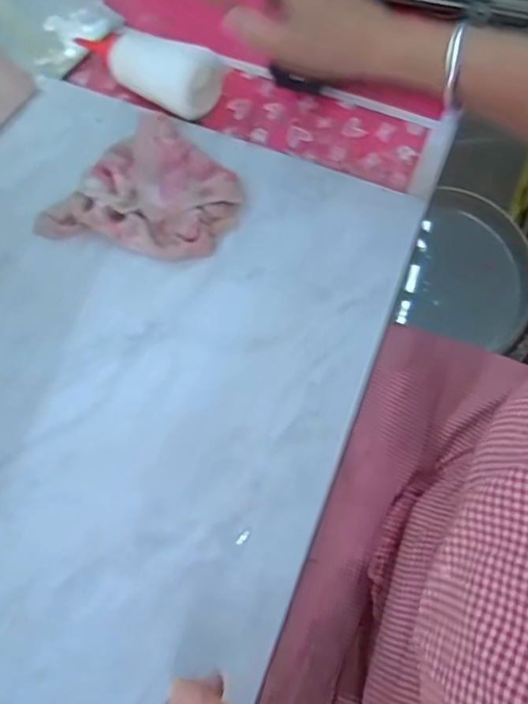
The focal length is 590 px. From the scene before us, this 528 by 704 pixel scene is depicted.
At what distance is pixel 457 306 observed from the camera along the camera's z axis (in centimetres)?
86.1

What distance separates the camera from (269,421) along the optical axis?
48.3 centimetres

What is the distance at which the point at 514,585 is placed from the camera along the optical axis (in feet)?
0.820

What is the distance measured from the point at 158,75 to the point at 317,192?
18.4 cm

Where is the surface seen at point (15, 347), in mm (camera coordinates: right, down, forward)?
(-201, -12, 515)

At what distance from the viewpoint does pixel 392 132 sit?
0.524m

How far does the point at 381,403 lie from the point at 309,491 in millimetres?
130

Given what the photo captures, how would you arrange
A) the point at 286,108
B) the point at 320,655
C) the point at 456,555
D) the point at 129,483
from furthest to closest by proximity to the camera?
1. the point at 320,655
2. the point at 286,108
3. the point at 129,483
4. the point at 456,555

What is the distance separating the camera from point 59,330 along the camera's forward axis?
51.3 cm

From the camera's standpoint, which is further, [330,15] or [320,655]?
[320,655]

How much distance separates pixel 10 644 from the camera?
18.94 inches

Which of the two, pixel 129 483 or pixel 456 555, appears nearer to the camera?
pixel 456 555

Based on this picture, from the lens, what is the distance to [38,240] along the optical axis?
1.730 feet

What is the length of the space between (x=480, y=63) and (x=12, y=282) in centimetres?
41.3

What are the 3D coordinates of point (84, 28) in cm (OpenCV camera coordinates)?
(-18.5, -34.0, 58.6)

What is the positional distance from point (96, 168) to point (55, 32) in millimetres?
210

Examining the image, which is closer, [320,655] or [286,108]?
[286,108]

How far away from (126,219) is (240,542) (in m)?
0.273

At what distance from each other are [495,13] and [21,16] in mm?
482

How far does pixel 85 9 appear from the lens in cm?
59.3

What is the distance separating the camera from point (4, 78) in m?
0.542

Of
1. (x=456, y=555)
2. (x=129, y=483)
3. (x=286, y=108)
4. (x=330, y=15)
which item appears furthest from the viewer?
(x=286, y=108)

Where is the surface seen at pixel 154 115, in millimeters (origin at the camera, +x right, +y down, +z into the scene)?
(-99, -222, 528)
